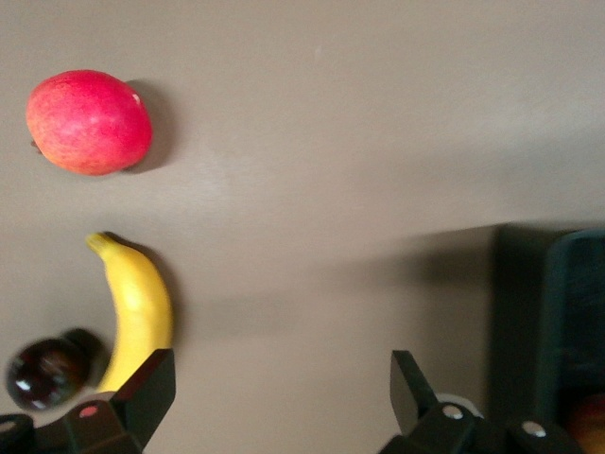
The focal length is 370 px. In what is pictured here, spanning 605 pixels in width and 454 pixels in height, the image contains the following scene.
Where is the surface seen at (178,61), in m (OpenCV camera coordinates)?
(-0.103, -0.138, 0.294)

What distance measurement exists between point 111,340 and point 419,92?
0.344 metres

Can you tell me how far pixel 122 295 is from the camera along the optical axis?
11.54 inches

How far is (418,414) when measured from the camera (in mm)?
114

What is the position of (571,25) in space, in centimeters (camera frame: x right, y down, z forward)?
(18.8, -14.6, 25.8)

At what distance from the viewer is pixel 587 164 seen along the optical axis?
0.269 metres

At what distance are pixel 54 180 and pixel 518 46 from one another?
15.45 inches

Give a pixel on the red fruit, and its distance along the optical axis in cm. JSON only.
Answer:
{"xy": [91, 122], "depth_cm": 24.2}

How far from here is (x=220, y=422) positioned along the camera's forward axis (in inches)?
13.27

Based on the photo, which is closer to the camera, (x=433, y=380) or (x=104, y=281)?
(x=433, y=380)

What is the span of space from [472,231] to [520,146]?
0.072 metres

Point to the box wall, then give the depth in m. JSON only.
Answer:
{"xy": [566, 322], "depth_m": 0.287}

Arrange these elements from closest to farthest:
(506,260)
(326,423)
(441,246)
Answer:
(506,260)
(441,246)
(326,423)

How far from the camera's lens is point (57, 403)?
30.4 centimetres

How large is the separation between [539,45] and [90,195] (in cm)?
37.7

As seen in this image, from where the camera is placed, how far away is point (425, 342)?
0.997ft

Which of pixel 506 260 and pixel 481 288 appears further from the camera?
pixel 481 288

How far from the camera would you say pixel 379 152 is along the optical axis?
0.286 metres

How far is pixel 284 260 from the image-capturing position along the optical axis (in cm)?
30.8
